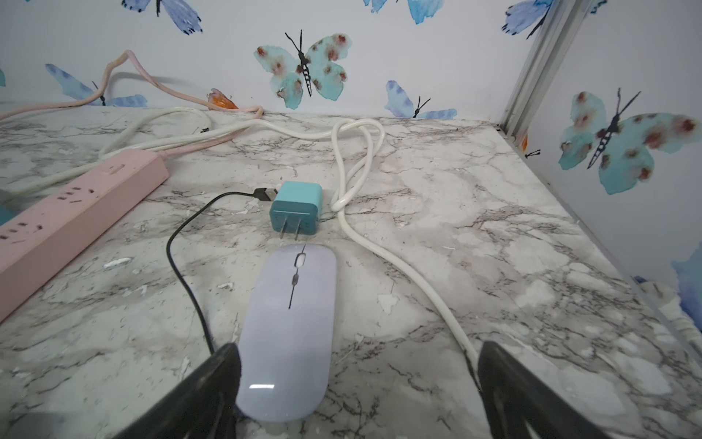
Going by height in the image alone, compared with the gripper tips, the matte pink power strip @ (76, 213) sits higher.
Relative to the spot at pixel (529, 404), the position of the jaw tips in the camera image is higher.
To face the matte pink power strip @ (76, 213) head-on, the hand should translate 224 mm left and 3 mm up.
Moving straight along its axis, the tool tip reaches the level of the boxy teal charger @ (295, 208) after 134 mm.
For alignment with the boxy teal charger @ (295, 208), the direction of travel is left.
